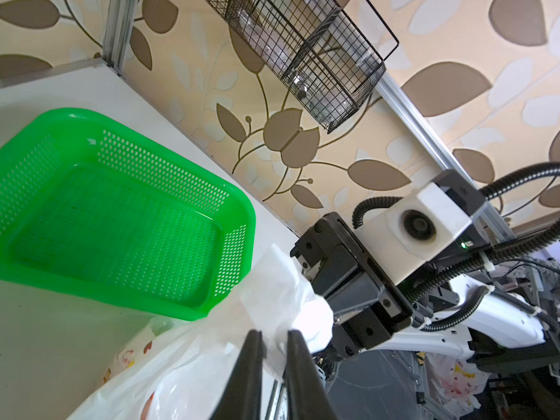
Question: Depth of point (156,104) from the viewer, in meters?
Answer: 0.661 m.

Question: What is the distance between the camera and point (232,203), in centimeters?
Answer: 51.5 cm.

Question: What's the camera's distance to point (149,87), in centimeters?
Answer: 63.9 cm.

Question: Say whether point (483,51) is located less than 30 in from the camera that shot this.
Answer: Yes.

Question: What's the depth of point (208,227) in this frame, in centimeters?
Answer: 53.0 cm.

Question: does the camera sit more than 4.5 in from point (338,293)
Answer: Yes.

